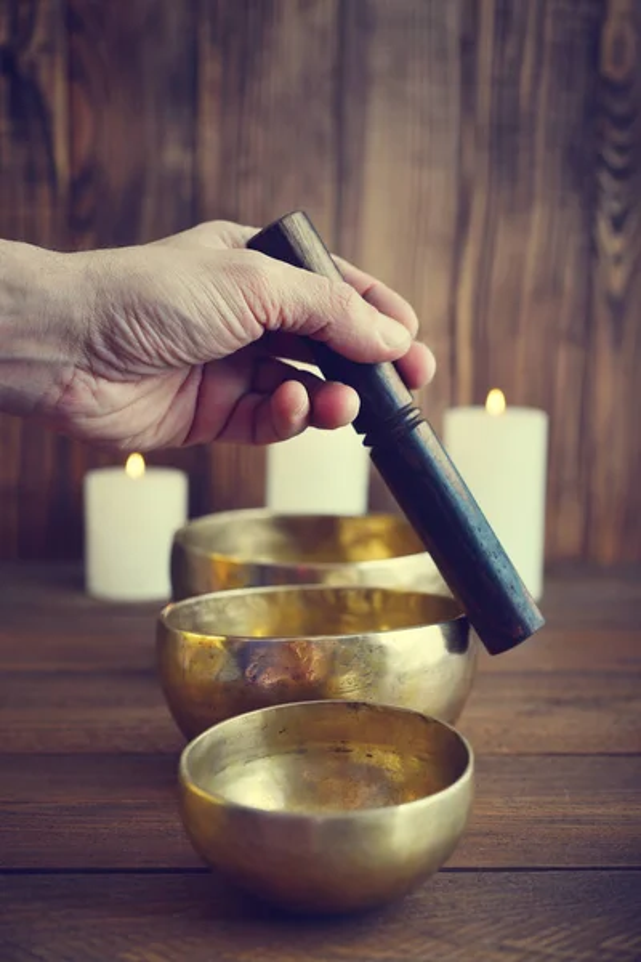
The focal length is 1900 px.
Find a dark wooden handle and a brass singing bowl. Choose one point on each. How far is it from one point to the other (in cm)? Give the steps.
Dark wooden handle: pixel (419, 468), depth ≈ 77.6 cm
Brass singing bowl: pixel (311, 650), depth ≈ 71.9 cm
Gap across the image ≈ 8.1 cm
Depth gap = 77.6 - 71.9 = 5.7 cm
Total distance = √(gap across the image² + depth gap²) = √(8.1² + 5.7²) = 9.9 cm
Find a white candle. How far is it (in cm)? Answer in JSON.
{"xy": [505, 475], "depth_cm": 105.1}
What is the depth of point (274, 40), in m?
1.14
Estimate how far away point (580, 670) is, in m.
0.91
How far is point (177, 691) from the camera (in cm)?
73.3
